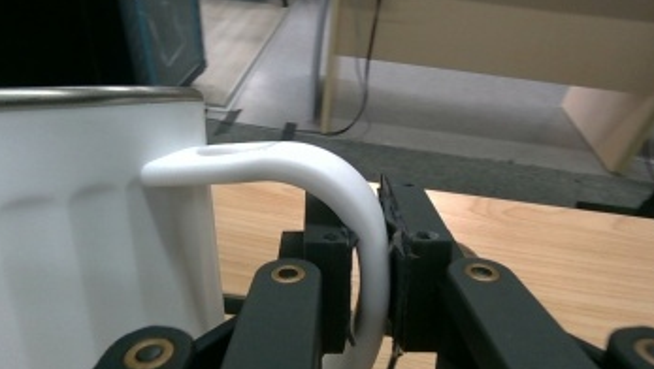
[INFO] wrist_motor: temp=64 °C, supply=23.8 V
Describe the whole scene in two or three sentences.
A black gripper has its jaws on either side of the curved handle of a white mug with a metallic-looking rim. A light wooden surface lies beneath the gripper. In the background are a grey floor, a dark cable and pale wooden furniture.

How far is the spot at [245, 53] located from the white handle seen at [364, 232]? Round it.
8 feet.

How far back from the lens is the spot at [434, 110]? Round it.
7 feet.

Is the distance from the camera to the spot at [296, 102] smaller than the distance from the camera to the spot at [609, 38]?
Nope.

Now find how far the spot at [434, 260] is from the spot at [232, 25]. Round it.
10 feet.

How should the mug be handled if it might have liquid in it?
Hold it firmly by its handle and keep it upright while moving it slowly.

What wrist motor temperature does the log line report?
64 °C

